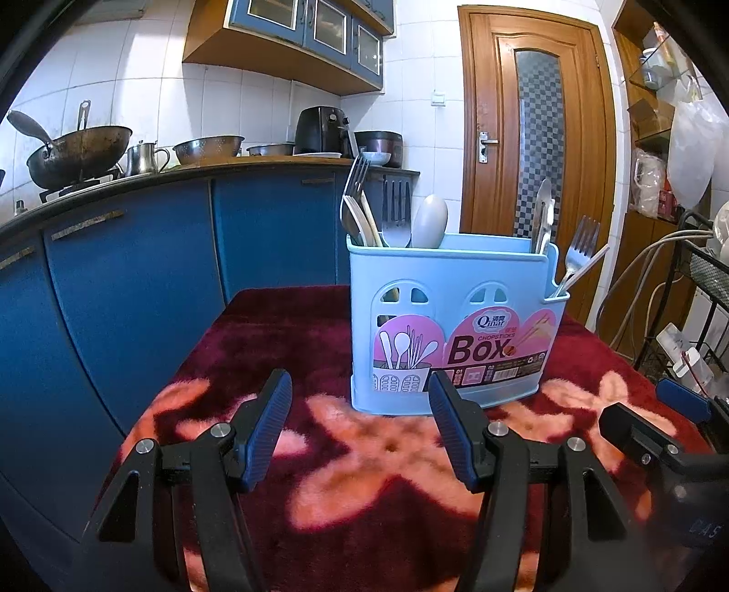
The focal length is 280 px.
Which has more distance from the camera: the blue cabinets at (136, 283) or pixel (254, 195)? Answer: pixel (254, 195)
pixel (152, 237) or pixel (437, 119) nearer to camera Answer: pixel (152, 237)
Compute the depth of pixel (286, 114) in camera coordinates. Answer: ~46.5 in
